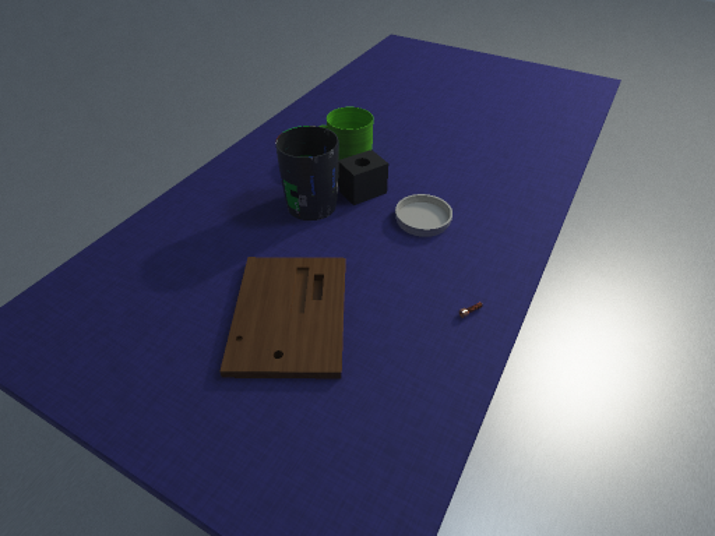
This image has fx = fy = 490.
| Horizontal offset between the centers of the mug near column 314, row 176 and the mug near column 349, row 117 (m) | 0.192 |
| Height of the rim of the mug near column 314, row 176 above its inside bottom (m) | 0.120 |
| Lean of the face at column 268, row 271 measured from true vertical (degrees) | 90 |
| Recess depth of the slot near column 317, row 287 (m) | 0.012 |
